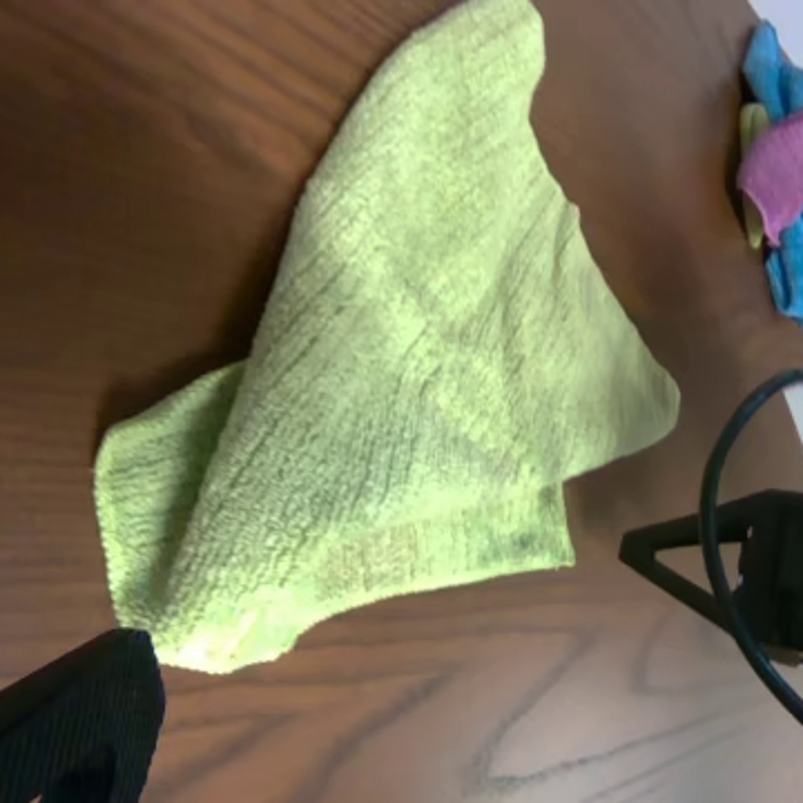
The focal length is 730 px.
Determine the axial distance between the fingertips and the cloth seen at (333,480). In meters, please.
0.118
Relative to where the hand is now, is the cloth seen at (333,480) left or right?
left
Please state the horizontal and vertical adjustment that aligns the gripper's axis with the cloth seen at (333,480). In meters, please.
left 0.043 and down 0.047
